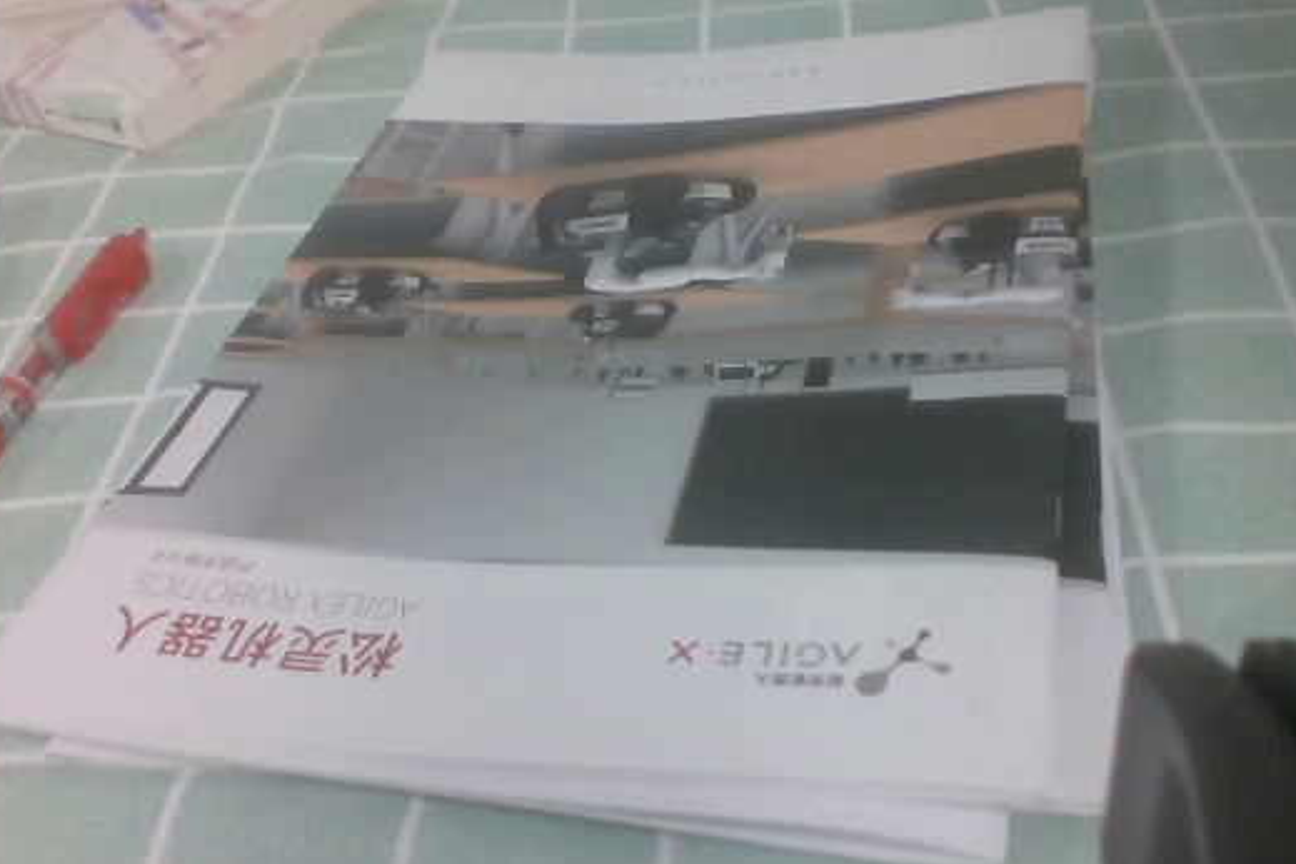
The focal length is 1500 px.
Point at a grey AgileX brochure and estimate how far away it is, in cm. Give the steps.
Location: (670, 430)
Endpoints: (117, 492), (1099, 432)
Size in the image = √((1099 − 117)² + (492 − 432)²) = 984 px
Real size ≈ 21.9 cm
Depth = focal length × real size ÷ size in the image = 1500 × 21.9 ÷ 984 = 33.4 cm
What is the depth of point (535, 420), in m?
0.350
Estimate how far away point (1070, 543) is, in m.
0.290
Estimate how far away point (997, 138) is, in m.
0.409
